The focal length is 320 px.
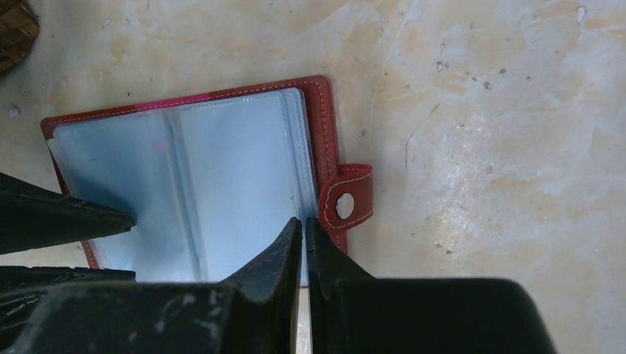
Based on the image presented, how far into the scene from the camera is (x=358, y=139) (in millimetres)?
147

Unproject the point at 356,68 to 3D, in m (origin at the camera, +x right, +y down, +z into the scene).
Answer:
(0.019, -0.049, 0.141)

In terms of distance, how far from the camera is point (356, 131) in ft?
0.482

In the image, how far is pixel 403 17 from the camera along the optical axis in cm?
13.3

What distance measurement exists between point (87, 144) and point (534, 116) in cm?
21.5

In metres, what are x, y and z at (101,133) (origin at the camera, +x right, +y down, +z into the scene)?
(-0.111, -0.024, 0.166)

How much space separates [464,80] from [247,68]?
0.097 metres

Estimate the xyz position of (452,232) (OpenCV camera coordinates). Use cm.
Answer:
(6.4, 2.5, 14.7)

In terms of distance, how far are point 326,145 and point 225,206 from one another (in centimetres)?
6.0

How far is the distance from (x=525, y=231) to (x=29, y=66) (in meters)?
0.271

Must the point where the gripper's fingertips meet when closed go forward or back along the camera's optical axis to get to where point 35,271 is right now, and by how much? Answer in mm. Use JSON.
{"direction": "back", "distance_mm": 23}

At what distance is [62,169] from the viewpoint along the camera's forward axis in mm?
173

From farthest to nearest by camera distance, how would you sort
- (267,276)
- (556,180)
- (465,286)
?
(556,180) → (267,276) → (465,286)

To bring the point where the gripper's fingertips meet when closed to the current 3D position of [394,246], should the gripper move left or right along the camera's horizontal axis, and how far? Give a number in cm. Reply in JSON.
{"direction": "right", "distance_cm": 4.3}

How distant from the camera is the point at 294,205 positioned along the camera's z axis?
0.153 meters

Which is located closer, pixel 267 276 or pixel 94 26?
pixel 267 276

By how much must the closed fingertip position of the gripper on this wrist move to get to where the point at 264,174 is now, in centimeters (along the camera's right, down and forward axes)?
(-1.9, -2.3, 0.4)

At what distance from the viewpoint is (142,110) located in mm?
163

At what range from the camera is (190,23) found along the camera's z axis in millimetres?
153

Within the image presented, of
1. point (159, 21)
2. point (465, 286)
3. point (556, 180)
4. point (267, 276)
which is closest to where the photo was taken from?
point (465, 286)

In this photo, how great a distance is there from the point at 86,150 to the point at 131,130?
3.0 centimetres

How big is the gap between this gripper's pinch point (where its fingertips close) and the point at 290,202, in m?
0.012

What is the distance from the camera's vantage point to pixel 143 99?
167mm

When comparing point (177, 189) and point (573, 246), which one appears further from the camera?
point (177, 189)

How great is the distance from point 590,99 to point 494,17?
50 millimetres

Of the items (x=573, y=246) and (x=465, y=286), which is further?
(x=573, y=246)

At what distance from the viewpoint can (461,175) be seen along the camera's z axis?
0.463 ft
